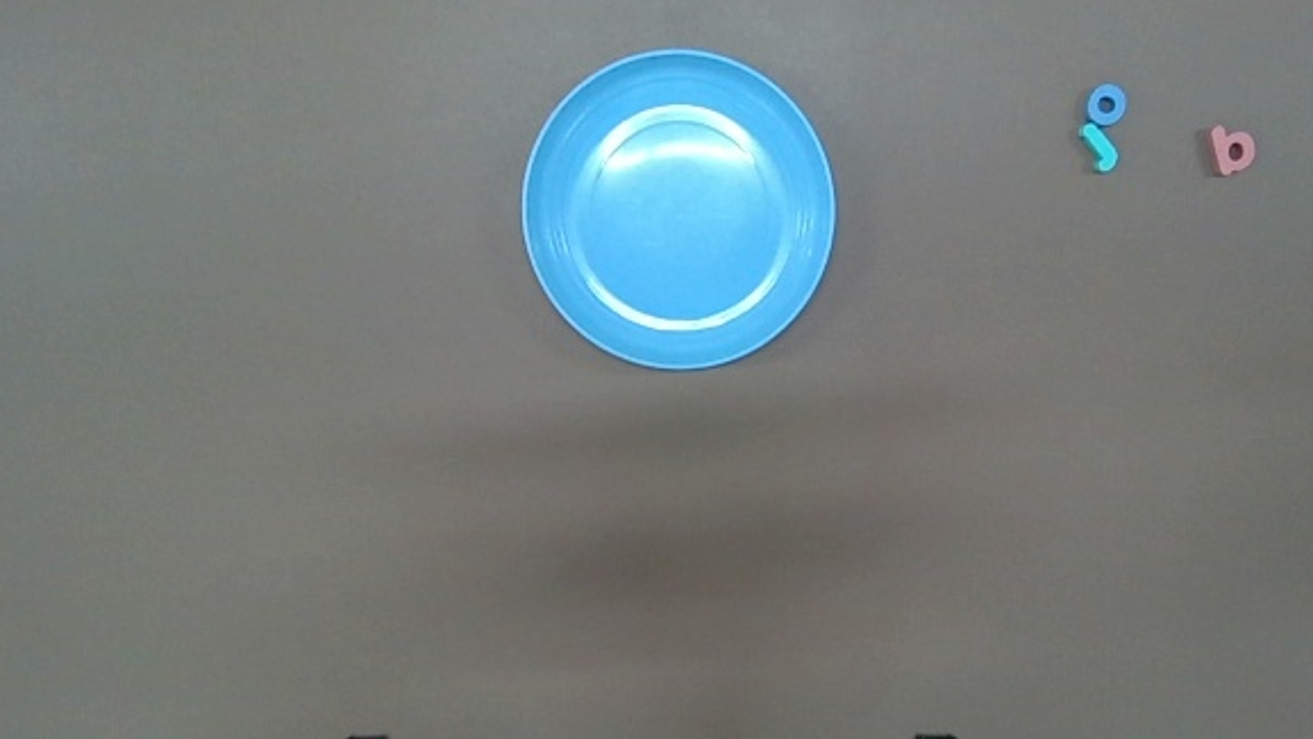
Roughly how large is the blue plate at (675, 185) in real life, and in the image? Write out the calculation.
True span ≈ 19.6 cm
Opposite edges: (679, 51), (679, 367)
Apparent span = 367 - 51 = 316 px
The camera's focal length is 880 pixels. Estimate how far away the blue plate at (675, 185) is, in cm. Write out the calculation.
Distance = focal length × true span / apparent span = 880 × 19.6 / 316 = 54.6 cm
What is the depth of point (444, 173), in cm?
56.9
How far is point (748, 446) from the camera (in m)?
0.614
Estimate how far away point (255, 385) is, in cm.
59.7
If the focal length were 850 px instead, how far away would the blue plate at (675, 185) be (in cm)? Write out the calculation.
Distance = focal length × true span / apparent span = 850 × 19.6 / 316 = 52.7 cm
